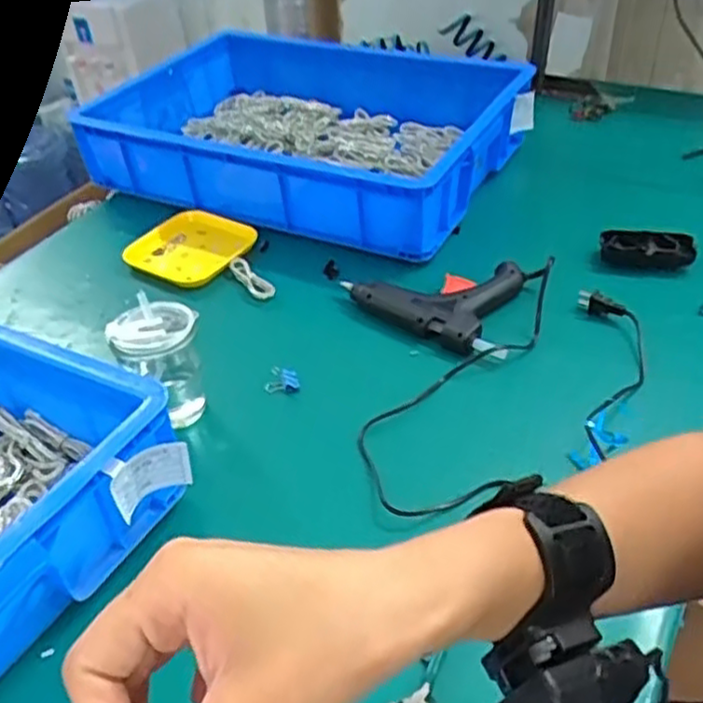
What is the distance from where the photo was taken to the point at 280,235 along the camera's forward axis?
899 millimetres

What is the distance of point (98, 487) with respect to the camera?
542mm

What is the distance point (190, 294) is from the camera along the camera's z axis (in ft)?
2.74

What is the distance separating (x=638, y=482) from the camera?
308 mm

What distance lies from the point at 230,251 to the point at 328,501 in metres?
0.37

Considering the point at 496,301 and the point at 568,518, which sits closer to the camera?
the point at 568,518

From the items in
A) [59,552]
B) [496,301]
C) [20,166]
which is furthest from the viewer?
[20,166]

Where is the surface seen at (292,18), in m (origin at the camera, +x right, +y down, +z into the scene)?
(-0.120, -0.673, 1.466)

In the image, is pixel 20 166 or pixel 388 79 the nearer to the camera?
pixel 388 79

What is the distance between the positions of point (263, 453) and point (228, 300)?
0.22 metres

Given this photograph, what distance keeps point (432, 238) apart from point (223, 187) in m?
0.29

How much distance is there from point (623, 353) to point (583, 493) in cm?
43.3

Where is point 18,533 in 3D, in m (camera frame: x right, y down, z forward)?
(-0.223, 0.122, 0.487)

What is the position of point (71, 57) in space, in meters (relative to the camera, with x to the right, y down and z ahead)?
(-0.703, -0.738, 1.821)

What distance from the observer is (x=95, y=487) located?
54.1cm

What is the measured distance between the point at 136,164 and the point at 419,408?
55.8 centimetres

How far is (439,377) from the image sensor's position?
2.321ft

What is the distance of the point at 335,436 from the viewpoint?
2.233 ft

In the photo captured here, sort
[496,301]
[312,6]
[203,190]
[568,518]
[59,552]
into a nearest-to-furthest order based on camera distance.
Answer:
[568,518] < [59,552] < [496,301] < [203,190] < [312,6]

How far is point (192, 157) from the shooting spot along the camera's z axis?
36.26 inches

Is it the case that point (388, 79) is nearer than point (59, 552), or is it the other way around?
point (59, 552)

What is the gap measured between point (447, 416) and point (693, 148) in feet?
1.39

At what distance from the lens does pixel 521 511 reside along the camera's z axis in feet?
0.89
